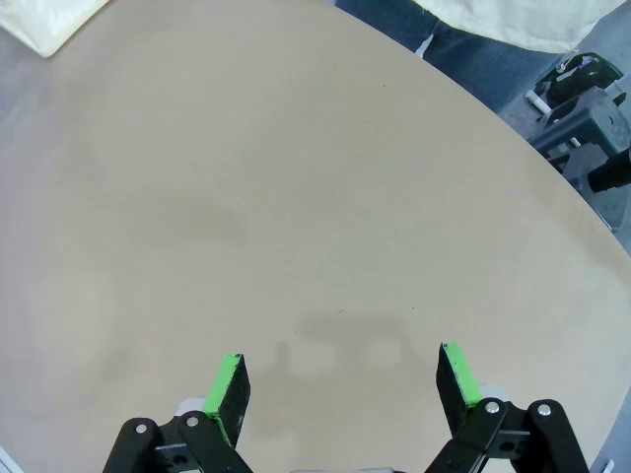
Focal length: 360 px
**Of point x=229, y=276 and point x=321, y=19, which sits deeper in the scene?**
Point x=321, y=19

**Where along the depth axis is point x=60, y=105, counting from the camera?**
0.289 m

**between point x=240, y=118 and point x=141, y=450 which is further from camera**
Point x=240, y=118

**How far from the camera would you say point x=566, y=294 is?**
0.306 m

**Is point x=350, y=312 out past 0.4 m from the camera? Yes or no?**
No

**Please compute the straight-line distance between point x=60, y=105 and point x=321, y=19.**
0.295 m

